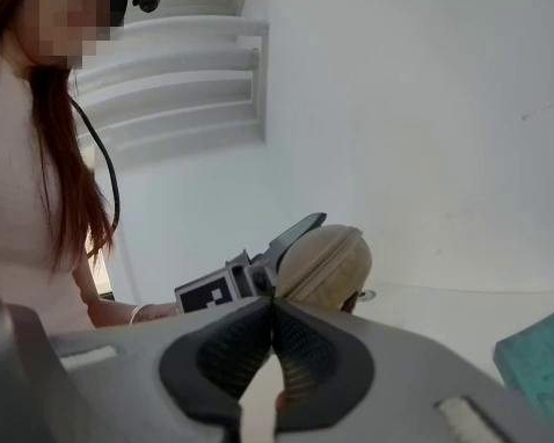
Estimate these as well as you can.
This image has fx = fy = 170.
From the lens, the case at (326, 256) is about 11.7 centimetres away.
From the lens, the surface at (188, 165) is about 101.5 centimetres away.
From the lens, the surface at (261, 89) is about 97.7 centimetres away.
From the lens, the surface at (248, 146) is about 113.7 centimetres away.
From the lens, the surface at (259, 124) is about 117.4 centimetres away.
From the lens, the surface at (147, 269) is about 88.5 centimetres away.
